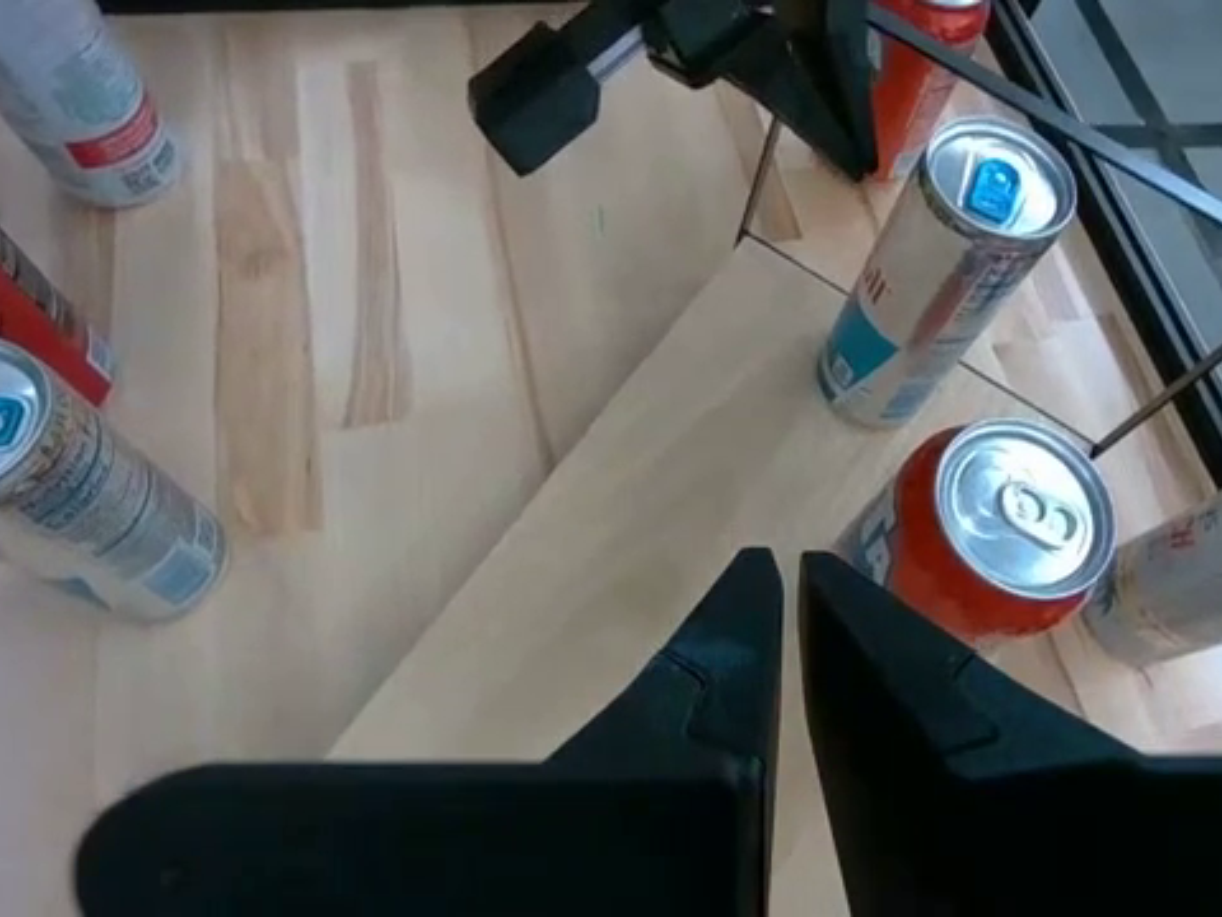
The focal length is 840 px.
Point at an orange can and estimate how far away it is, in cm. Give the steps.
Position in the image: (999, 520)
Endpoints: (908, 462), (1090, 593)
Size in pixels = √((1090 − 908)² + (593 − 462)²) = 224 px
Actual size ≈ 6.1 cm
Depth = focal length × actual size ÷ size in pixels = 840 × 6.1 ÷ 224 = 22.9 cm
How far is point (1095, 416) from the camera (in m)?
0.457
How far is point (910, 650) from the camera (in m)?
0.076
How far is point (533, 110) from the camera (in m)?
0.223
